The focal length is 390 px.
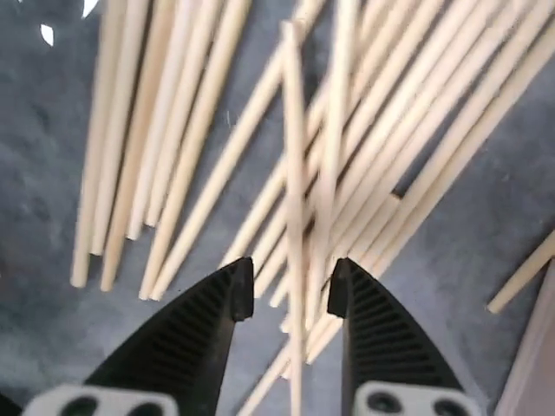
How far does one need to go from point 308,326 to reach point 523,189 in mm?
105

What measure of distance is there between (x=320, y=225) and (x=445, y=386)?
0.082 metres

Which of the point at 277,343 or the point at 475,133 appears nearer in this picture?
the point at 475,133

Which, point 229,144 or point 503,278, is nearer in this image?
point 229,144

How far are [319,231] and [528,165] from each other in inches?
3.13

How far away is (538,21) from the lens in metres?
0.118

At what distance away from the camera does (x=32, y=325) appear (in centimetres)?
19.1

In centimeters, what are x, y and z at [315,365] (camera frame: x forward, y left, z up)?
(19.9, -1.5, -8.0)

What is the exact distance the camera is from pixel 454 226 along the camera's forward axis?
156mm

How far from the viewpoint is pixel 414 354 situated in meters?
0.089

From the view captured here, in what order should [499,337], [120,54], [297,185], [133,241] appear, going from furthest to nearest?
[499,337], [133,241], [297,185], [120,54]

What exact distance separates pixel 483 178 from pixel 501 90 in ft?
0.105

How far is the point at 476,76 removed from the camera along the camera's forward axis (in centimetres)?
12.7

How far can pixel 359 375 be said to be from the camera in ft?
0.272

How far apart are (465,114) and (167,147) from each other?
0.338 feet

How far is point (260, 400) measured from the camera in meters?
0.215

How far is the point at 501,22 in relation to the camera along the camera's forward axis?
0.388 feet

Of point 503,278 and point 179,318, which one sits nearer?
point 179,318

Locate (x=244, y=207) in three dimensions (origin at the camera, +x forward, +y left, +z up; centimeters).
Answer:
(15.4, 1.7, 0.0)

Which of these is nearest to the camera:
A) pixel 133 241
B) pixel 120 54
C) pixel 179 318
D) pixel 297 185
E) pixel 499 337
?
pixel 179 318

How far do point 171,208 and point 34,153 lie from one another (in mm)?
53

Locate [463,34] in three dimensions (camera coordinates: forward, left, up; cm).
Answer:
(12.0, -5.4, 5.3)

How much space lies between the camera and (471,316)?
0.179m
